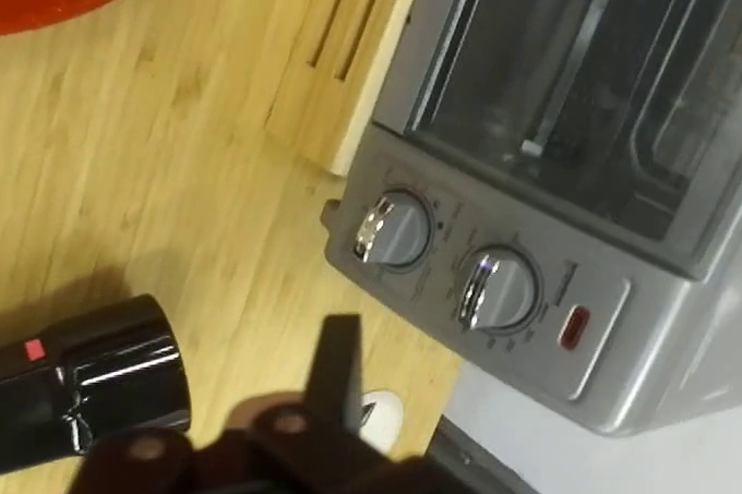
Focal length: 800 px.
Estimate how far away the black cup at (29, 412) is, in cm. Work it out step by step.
True size ≈ 5.9 cm
Opposite edges: (12, 345), (43, 463)
Size in the image = sqrt((43 - 12)^2 + (463 - 345)^2) = 122 px
Depth = focal length * true size / size in the image = 800 * 5.9 / 122 = 38.7 cm
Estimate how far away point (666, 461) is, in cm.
80.4
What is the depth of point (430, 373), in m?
0.68
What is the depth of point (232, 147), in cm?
44.9
